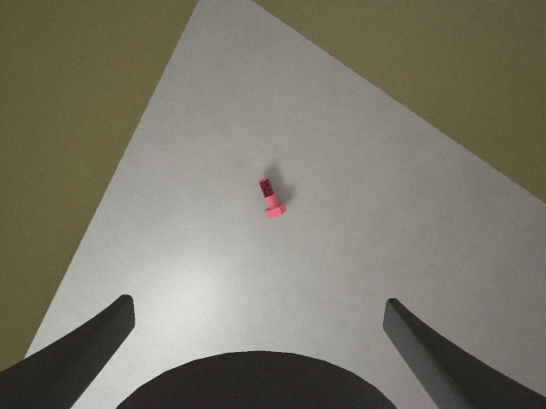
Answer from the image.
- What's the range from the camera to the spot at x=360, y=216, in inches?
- approx. 14.1 in
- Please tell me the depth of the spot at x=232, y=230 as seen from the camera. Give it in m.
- approx. 0.368 m
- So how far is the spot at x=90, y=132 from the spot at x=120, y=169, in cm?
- approx. 95.3 cm
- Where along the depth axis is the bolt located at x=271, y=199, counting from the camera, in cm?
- approx. 33.7 cm
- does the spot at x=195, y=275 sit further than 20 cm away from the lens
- yes
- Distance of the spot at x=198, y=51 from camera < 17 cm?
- no
